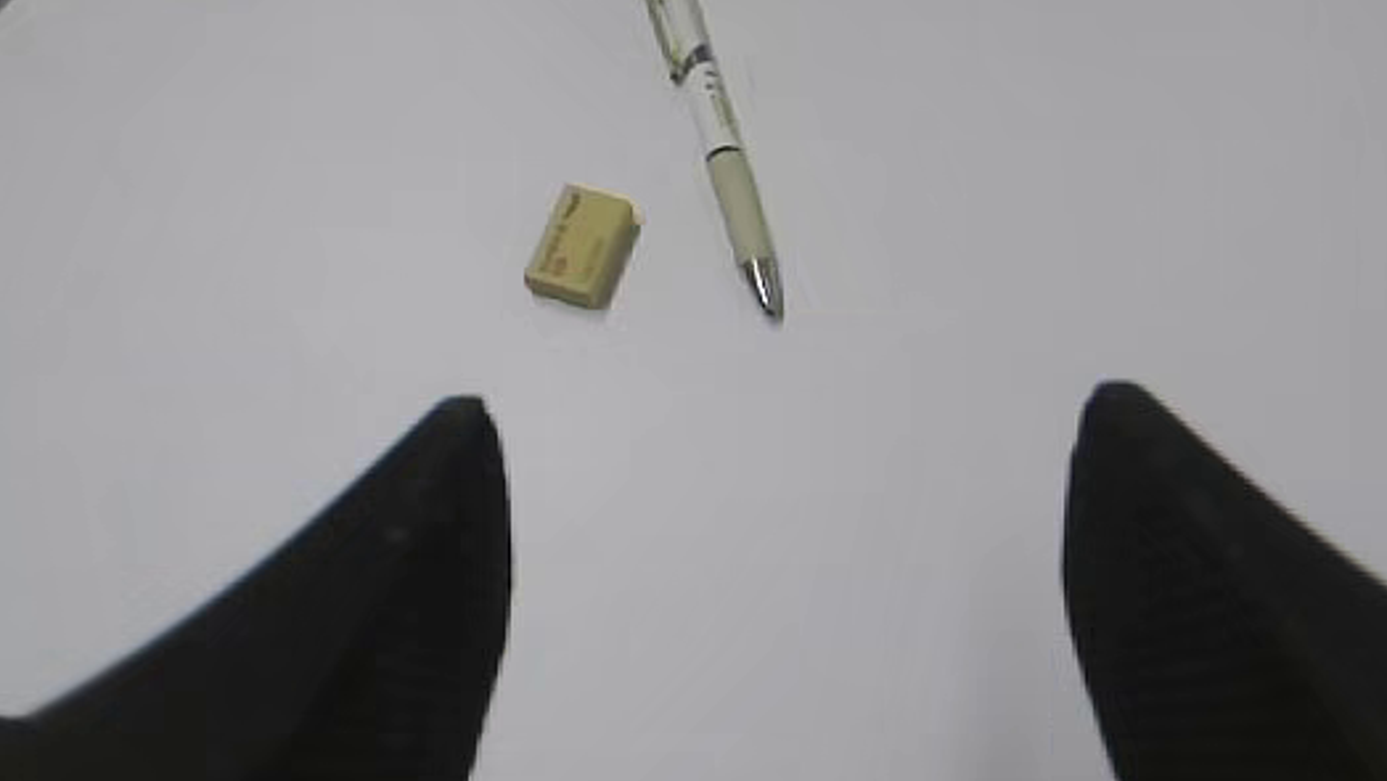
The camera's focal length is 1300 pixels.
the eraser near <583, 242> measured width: 0.025 meters
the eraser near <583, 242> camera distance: 0.370 meters
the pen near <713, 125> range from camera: 0.395 meters
